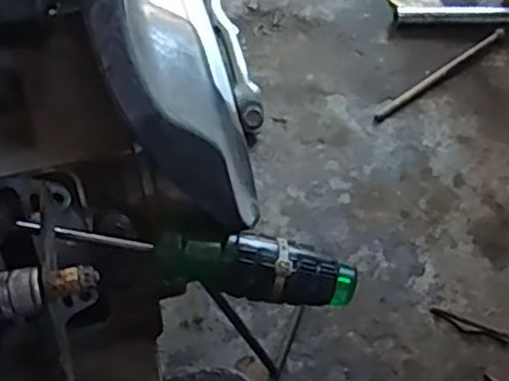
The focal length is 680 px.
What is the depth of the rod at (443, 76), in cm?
95.7
